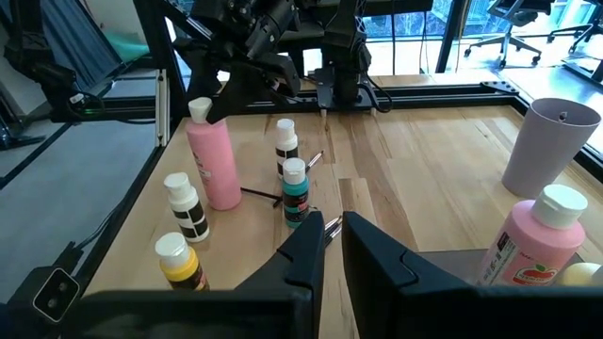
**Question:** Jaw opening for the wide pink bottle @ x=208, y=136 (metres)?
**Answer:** My estimate is 0.047 metres.

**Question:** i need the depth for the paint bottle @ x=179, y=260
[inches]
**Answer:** Roughly 11.2 inches.

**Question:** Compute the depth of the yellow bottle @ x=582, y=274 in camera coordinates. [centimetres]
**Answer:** The camera is 20.1 centimetres from the yellow bottle @ x=582, y=274.

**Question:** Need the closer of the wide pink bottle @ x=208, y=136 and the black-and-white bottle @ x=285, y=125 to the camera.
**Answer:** That's the wide pink bottle.

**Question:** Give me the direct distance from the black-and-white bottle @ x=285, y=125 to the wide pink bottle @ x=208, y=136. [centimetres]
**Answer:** Approximately 11.8 centimetres.

